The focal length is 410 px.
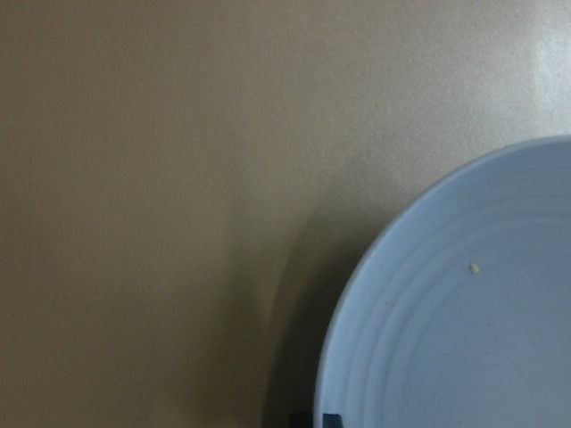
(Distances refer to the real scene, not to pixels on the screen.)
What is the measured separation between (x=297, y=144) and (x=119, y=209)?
67mm

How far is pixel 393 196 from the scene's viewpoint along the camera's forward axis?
0.172m

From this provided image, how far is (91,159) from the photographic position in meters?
0.127

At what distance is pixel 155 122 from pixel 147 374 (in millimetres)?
81

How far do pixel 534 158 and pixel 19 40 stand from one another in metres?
0.182

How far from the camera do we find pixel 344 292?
0.466ft

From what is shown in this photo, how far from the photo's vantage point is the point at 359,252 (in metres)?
0.165

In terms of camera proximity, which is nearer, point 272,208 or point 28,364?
point 28,364

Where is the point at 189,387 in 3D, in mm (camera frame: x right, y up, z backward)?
(-32, -56, -137)

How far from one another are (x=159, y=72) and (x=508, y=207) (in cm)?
14.5

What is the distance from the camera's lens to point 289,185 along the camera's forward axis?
15.4cm

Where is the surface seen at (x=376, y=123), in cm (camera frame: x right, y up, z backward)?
(3.7, 3.8, -17.0)

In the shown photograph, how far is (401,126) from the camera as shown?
175 mm

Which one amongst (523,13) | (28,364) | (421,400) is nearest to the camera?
(28,364)

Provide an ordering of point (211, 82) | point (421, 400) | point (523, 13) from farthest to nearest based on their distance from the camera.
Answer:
point (523, 13) → point (421, 400) → point (211, 82)

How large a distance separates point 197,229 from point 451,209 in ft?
0.314

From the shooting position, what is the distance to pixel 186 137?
13.9 cm

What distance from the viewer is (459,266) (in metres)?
0.171

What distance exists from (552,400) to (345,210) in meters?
0.127

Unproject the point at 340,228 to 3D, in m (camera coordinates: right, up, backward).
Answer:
(0.021, -0.005, -0.162)

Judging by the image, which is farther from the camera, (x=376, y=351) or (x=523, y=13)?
(x=523, y=13)

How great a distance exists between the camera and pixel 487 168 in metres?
0.158

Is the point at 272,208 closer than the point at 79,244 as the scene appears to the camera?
No
